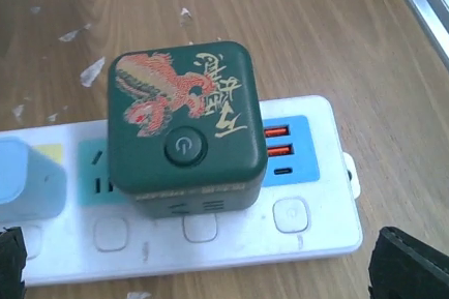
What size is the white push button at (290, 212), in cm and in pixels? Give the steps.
Real span ≈ 1.5 cm
Edges: (290, 198), (290, 232)
Span in pixels = 232 - 198 = 34 px
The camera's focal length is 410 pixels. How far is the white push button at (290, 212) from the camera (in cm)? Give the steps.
Distance = focal length * real span / span in pixels = 410 * 1.5 / 34 = 18.1 cm
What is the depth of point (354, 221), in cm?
18.2
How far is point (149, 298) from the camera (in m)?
0.20
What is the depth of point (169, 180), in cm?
13.8
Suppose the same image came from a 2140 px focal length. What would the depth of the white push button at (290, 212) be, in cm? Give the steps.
Distance = focal length * real span / span in pixels = 2140 * 1.5 / 34 = 94.4 cm
